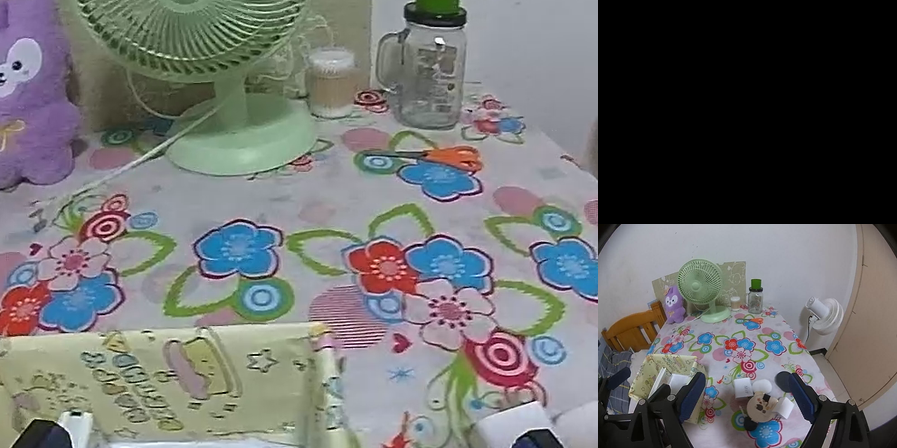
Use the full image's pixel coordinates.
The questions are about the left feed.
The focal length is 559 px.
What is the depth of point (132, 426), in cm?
30.2
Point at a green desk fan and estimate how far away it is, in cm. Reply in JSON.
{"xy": [191, 1], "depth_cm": 40.9}
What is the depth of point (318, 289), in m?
0.431
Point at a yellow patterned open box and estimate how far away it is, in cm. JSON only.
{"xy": [182, 372], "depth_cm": 27.9}
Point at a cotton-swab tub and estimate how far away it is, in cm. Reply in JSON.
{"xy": [333, 83], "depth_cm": 63.6}
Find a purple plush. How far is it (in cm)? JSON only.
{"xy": [19, 92], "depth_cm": 52.4}
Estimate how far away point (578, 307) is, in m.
0.398
